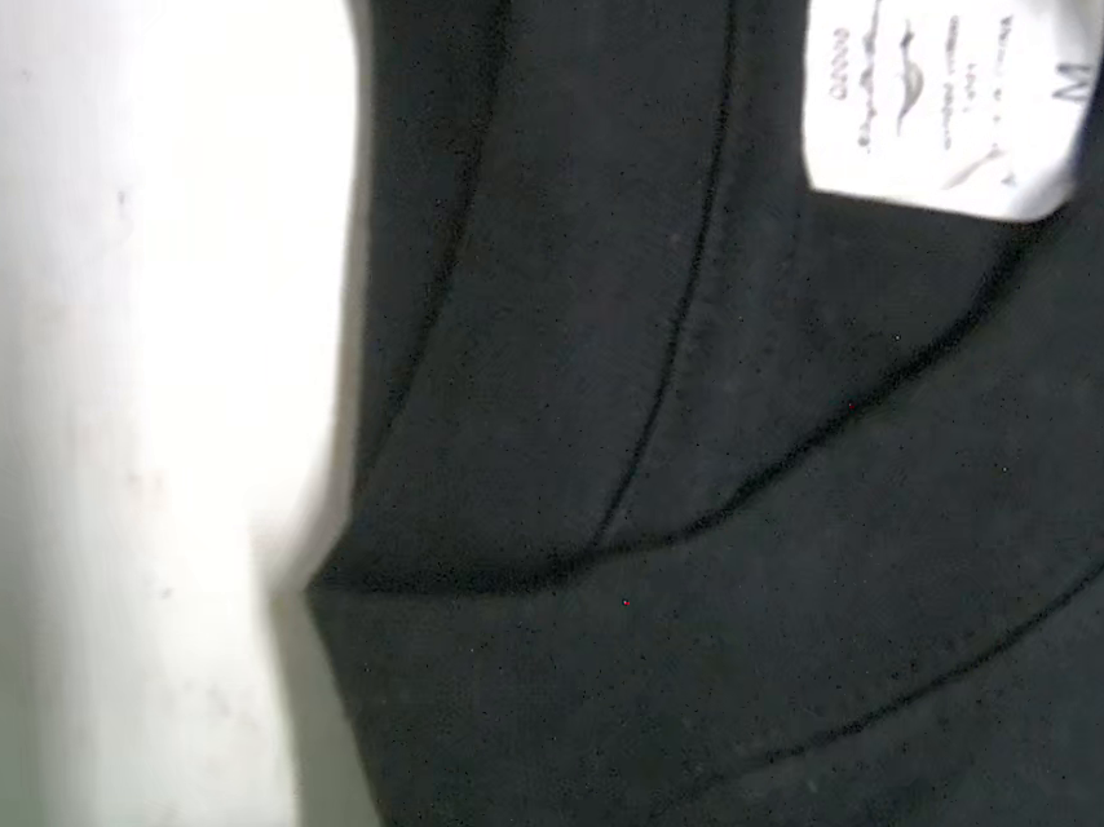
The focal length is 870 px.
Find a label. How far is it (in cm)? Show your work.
Location: (953, 57)
Edge pixels: (806, 43), (1096, 74)
Size in pixels = sqrt((1096 - 806)**2 + (74 - 43)**2) = 292 px
Real size ~ 3.0 cm
Distance from the camera = focal length * real size / size in pixels = 870 * 3.0 / 292 = 8.9 cm
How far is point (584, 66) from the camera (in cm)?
8.5
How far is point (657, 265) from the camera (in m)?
0.084
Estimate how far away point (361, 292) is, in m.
0.092
